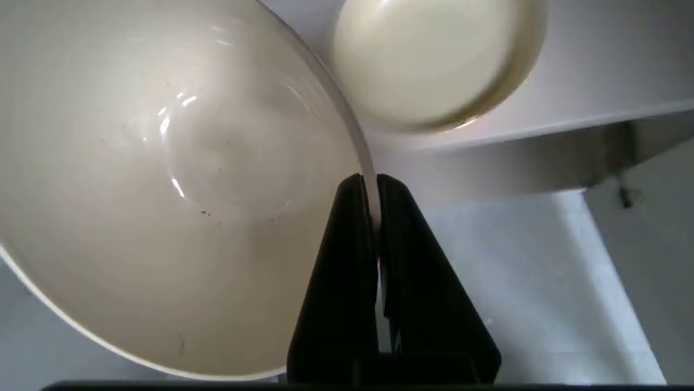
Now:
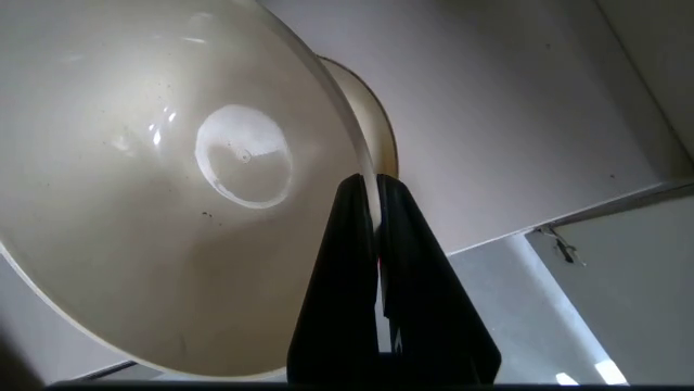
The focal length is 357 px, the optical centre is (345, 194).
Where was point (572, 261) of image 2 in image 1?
[630, 205]
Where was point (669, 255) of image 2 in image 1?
out of view
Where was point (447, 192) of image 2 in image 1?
[560, 79]
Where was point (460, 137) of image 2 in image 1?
[582, 36]
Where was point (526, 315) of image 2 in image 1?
[561, 272]
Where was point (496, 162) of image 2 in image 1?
[610, 59]
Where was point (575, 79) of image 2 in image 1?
out of view
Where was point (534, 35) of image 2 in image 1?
out of view
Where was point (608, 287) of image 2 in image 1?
[664, 225]
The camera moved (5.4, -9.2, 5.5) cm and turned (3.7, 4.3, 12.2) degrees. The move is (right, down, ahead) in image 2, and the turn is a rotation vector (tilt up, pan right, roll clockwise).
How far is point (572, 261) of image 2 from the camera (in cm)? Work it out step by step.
Same point in image 1: (630, 205)
Lens distortion: small
Corrected for the turn = (630, 205) rotated by (-3.7, -4.3, -12.2) degrees = (587, 172)
Parallax in y = 172 − 261 = -89 px
Pixels from centre = 172 − 194 = -22 px
Depth = (focal length × move down − pixels from centre × move ahead) ÷ parallax = (357 × (-9.2) − (-22) × 5.5) ÷ (-89) = (-3284.4 − (-121)) ÷ (-89) = -3163.4 ÷ (-89) = 35.5 cm
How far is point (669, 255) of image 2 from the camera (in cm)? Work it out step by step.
Same point in image 1: out of view, so can't triangulate
Depth ≈ 20.8 cm
